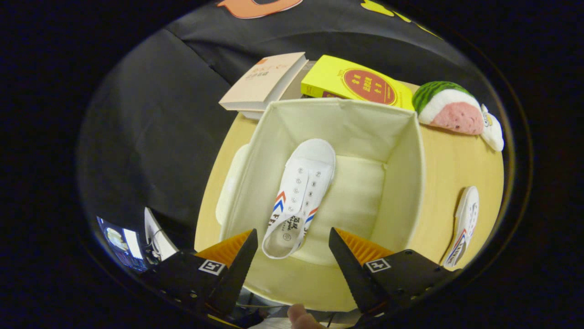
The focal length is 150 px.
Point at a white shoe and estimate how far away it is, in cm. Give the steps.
Location: (309, 169)
Opposite edges: (278, 193), (319, 205)
Span in the image = sqrt((319 - 278)**2 + (205 - 193)**2) = 43 px
Real span ~ 7.1 cm
Distance from the camera = focal length * real span / span in the image = 150 * 7.1 / 43 = 24.8 cm
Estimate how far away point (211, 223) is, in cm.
34.0
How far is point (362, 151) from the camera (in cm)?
25.1
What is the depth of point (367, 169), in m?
0.273
